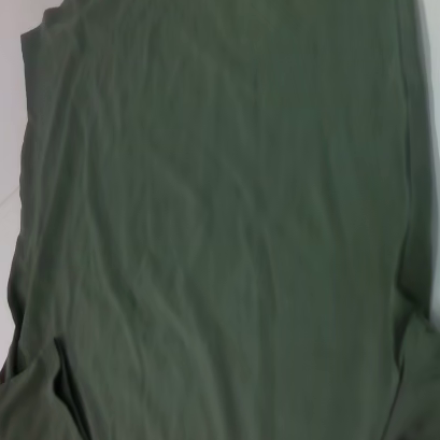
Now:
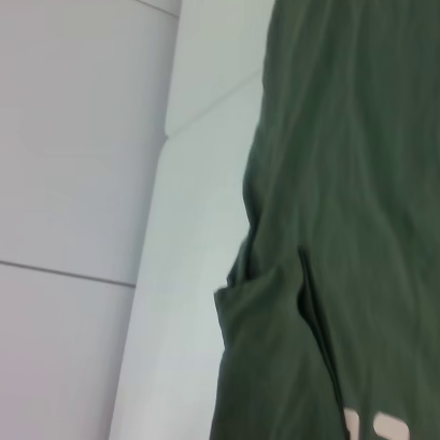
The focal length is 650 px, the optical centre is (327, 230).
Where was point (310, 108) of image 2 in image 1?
[58, 213]
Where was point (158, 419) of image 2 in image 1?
out of view
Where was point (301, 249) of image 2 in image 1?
[57, 338]
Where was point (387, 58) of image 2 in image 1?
[110, 167]
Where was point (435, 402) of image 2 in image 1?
out of view
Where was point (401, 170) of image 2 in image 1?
[125, 256]
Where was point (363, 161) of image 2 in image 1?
[99, 253]
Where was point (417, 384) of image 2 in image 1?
[146, 430]
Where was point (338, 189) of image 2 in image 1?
[83, 280]
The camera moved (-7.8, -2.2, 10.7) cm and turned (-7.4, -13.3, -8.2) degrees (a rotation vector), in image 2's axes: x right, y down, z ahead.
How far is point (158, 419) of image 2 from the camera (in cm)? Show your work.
Match in image 1: out of view, so can't triangulate
Depth ≈ 68.4 cm
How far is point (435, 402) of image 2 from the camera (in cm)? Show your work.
Match in image 1: out of view, so can't triangulate
Depth ≈ 34.3 cm
